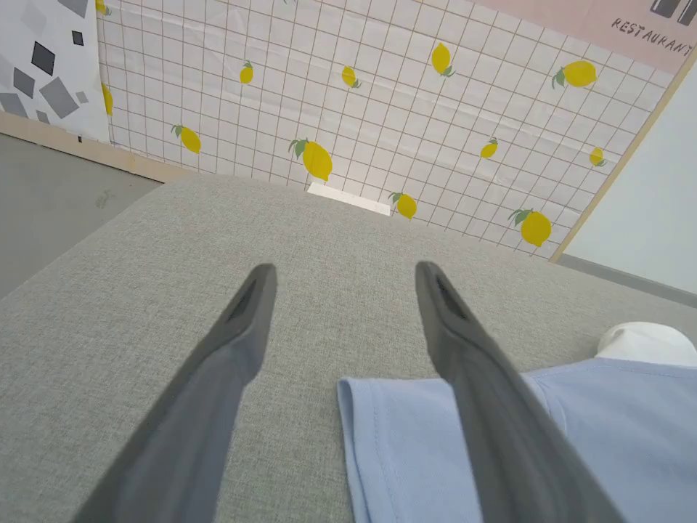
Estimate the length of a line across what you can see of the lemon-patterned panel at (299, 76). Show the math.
Real span ≈ 116.5 cm
Edge pixels: (99, 26), (621, 158)
Span in the image = √((621 − 99)² + (158 − 26)²) = 538 px
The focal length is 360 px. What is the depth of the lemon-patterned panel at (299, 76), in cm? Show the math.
Distance from the camera = focal length × real span ÷ span in the image = 360 × 116.5 ÷ 538 = 78.0 cm
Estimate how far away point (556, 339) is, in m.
0.29
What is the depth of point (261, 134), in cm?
84.7
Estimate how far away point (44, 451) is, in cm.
15.4
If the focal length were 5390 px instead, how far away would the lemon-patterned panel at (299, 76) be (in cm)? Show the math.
Distance from the camera = focal length × real span ÷ span in the image = 5390 × 116.5 ÷ 538 = 1167.2 cm
